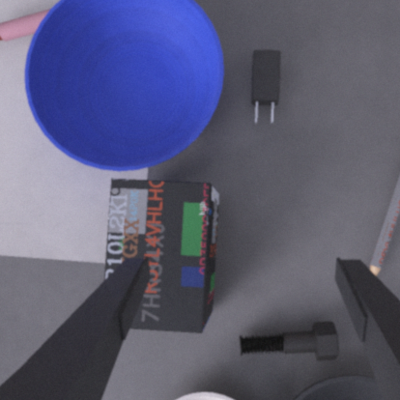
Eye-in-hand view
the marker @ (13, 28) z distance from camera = 358 millimetres
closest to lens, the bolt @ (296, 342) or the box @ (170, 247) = The box
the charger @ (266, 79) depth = 327 millimetres
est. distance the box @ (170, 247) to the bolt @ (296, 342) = 125 millimetres
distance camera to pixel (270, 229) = 334 millimetres
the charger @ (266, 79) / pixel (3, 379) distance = 319 millimetres
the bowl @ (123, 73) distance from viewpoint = 354 millimetres
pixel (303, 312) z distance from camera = 326 millimetres
